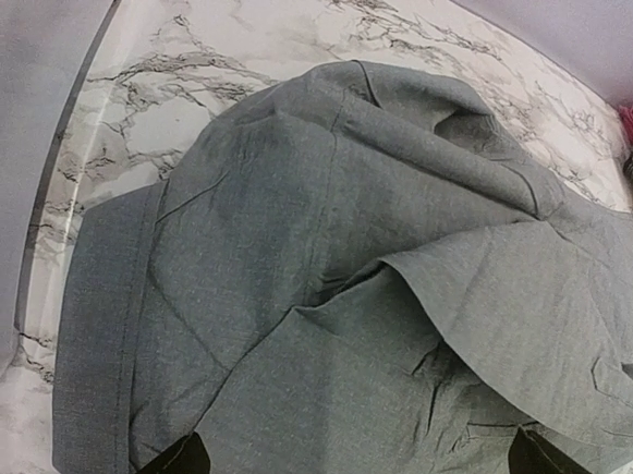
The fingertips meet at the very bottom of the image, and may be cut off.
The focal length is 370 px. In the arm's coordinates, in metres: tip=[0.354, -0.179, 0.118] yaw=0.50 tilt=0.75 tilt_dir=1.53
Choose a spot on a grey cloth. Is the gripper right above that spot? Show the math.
Grey cloth: pixel (364, 289)
Going straight down, the gripper lands at: (280, 406)
Offset right in the image: about 0.044 m
Offset up in the image: about 0.062 m
Image right, in the arm's axes = (cos(yaw), sin(yaw)) = (cos(0.50), sin(0.50)) = (0.878, 0.479)
Image up, in the arm's axes = (-sin(yaw), cos(yaw)) = (-0.479, 0.878)
Move = offset right * image right + offset up * image up = 0.044 * (0.878, 0.479) + 0.062 * (-0.479, 0.878) = (0.009, 0.076) m
Goal = tip + move = (0.354, -0.179) + (0.009, 0.076) = (0.363, -0.103) m
Length of the move = sqrt(0.009^2 + 0.076^2) = 0.077 m
Lined up (within 0.02 m)? 0.077 >= 0.02, so no
